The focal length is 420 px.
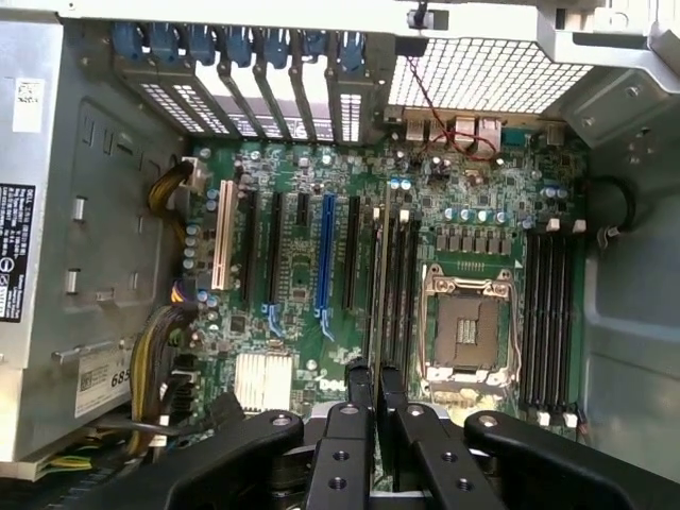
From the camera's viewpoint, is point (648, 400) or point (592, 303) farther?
point (592, 303)

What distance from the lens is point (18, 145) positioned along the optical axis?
196 millimetres

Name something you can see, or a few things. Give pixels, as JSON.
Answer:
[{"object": "ram", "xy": [381, 282]}]

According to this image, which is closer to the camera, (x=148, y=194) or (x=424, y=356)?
(x=148, y=194)

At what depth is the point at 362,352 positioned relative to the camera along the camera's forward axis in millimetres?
330

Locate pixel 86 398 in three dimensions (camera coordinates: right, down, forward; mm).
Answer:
(-147, 81, 240)

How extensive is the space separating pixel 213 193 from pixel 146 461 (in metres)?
0.20

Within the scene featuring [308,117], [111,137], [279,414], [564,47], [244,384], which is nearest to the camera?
[279,414]

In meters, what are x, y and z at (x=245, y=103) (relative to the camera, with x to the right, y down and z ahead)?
(-0.061, -0.102, 0.272)

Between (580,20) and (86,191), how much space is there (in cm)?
41.1

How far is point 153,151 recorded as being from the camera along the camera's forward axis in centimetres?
29.5

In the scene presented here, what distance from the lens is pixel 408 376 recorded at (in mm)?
329

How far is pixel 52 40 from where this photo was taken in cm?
19.8

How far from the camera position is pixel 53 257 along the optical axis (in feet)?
0.67

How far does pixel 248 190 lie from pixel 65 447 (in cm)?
21.8

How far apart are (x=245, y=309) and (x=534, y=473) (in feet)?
0.90

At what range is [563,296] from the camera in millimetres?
328

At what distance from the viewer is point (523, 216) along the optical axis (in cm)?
33.5
